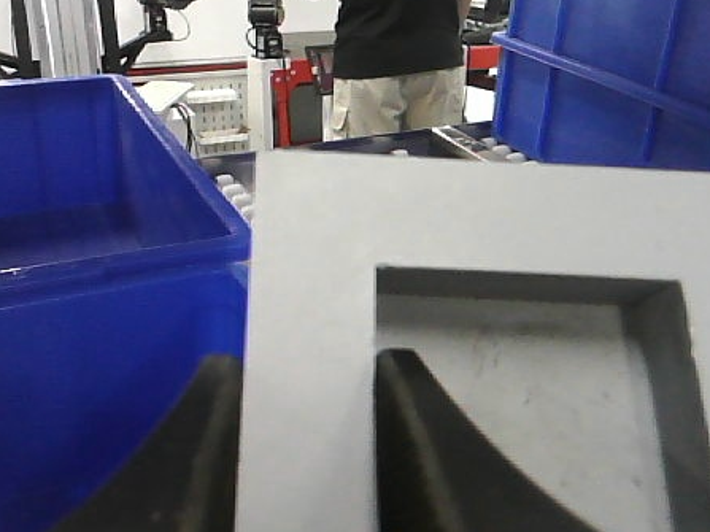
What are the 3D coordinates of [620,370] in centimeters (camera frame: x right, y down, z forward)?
(4.4, 1.7, 13.6)

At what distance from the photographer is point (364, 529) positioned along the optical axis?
11.1 cm

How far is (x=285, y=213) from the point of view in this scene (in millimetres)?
129

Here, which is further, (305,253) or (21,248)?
(21,248)

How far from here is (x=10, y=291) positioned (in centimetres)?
49.9

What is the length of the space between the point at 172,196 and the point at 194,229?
0.230 ft

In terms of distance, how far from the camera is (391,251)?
128 millimetres

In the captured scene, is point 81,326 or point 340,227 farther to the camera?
point 81,326

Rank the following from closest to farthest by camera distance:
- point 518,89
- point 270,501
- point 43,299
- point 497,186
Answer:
1. point 270,501
2. point 497,186
3. point 43,299
4. point 518,89

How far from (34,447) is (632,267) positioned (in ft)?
1.68

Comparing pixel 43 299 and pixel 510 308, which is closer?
pixel 510 308

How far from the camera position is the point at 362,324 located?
12.3 centimetres

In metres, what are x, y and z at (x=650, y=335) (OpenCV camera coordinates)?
(0.049, 0.012, 0.137)

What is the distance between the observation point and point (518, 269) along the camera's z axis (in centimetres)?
12.9

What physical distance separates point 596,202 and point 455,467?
0.212ft

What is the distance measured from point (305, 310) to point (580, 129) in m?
1.06

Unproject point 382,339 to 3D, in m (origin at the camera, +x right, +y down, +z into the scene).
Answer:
(0.005, 0.012, 0.133)

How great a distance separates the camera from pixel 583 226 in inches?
5.24

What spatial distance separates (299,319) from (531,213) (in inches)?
1.68

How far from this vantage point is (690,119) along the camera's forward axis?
949 millimetres

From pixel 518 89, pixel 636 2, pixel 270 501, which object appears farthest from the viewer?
pixel 518 89

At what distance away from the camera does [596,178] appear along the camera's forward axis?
0.14 m
